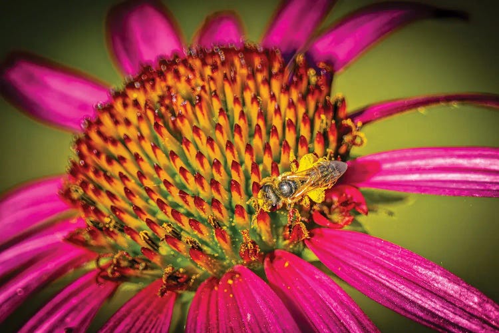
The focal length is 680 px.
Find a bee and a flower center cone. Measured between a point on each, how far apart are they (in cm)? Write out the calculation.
Bee: at (299, 184), depth ≈ 6.3 cm
Flower center cone: at (200, 162), depth ≈ 6.7 cm
Offset across the image ≈ 1.0 cm
Depth offset = 6.7 - 6.3 = 0.4 cm
Straight-line distance = sqrt(offset across the image^2 + depth offset^2) = sqrt(1.0^2 + 0.4^2) = 1.1 cm
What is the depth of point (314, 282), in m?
0.060
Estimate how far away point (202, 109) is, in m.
0.070
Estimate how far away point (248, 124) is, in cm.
7.1
